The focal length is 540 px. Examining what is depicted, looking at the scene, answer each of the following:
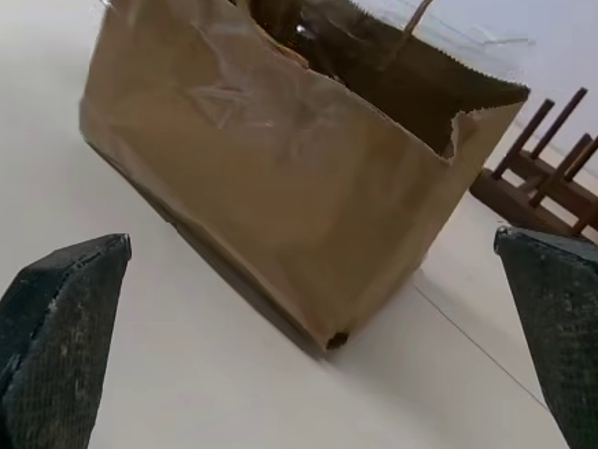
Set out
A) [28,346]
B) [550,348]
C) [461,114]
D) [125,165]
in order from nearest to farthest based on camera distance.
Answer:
[28,346], [550,348], [461,114], [125,165]

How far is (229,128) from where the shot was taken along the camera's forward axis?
251mm

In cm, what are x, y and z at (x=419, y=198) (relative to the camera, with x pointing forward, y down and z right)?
(21.9, -1.0, 4.8)

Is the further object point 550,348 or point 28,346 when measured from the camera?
point 550,348

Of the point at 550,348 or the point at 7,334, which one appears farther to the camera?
the point at 550,348

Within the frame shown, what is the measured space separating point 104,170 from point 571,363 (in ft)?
0.906

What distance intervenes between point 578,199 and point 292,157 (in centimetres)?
37.7

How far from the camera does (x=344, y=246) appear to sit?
0.778 ft

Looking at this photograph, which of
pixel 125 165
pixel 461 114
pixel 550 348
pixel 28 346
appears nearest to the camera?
pixel 28 346

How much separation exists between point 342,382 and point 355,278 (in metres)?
0.054

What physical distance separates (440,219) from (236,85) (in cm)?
11.0

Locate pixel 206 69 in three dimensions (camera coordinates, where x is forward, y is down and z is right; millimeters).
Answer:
(251, -73, -44)

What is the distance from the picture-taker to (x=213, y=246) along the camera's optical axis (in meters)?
0.282

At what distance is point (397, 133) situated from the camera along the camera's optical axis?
213 mm

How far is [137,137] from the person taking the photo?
0.286 meters

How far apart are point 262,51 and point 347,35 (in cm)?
7.3

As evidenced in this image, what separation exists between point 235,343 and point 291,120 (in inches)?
4.13

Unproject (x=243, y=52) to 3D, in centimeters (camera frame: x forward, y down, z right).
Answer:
(23.8, -7.7, -2.5)

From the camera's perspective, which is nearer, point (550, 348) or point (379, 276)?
point (550, 348)

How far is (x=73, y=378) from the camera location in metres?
0.074

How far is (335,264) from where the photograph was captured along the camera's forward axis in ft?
0.793

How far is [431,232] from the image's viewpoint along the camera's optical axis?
0.817ft

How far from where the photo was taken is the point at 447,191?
0.227 m
